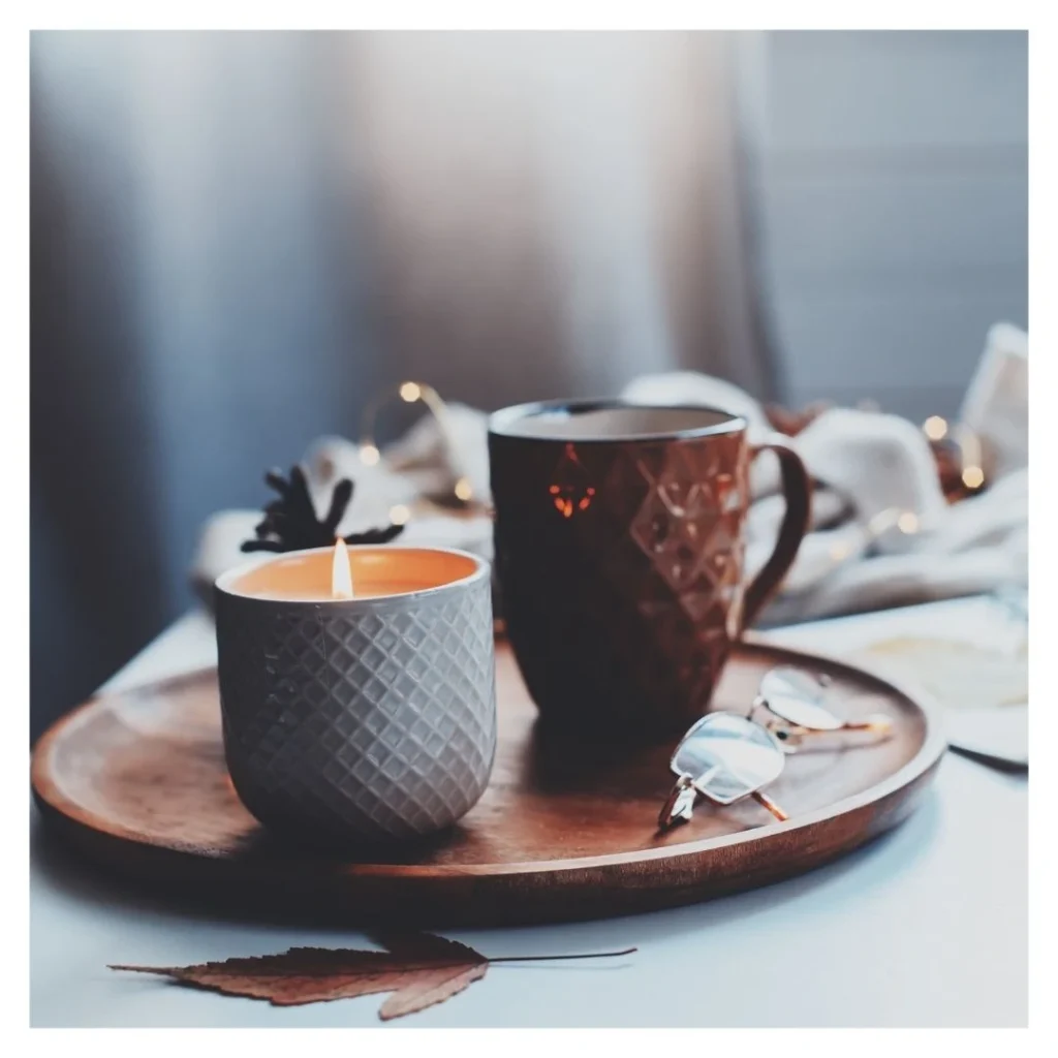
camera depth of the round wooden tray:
61 cm
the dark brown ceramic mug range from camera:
66 cm
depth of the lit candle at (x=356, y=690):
57 cm
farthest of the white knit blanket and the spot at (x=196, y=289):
The spot at (x=196, y=289)
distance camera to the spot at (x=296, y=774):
57 cm
